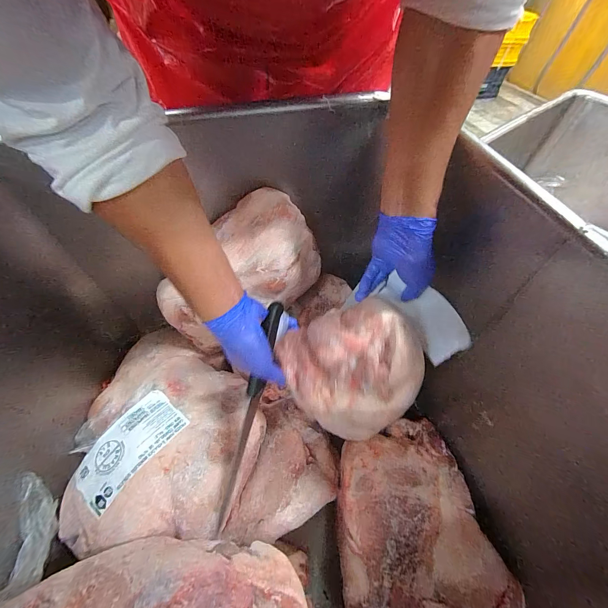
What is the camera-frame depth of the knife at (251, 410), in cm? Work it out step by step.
Edges: (276, 302), (217, 537)
Actual size across the line of sight ≈ 35.0 cm
Size in pixels = √((276 − 217)² + (537 − 302)²) = 242 px
Focal length ≈ 290 px
Distance = focal length × actual size / size in pixels = 290 × 35.0 / 242 = 41.9 cm
